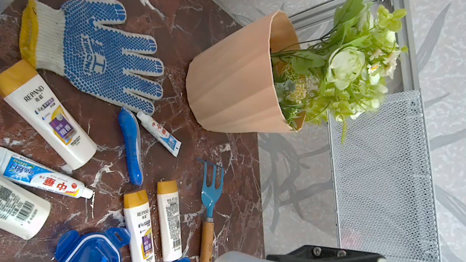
If you measured straight from the toothpaste tube at (14, 166) to the glove at (67, 42) with a ruler, what would you get? Use cm.
Measured point to point, the toothpaste tube at (14, 166) and the glove at (67, 42) are 15.3 cm apart.
How far is the glove from me, looking through this camera? Use cm.
Judging by eye, the glove is 32.7 cm from the camera.
wondering how long the glove is
Use cm.
The length of the glove is about 21.2 cm.
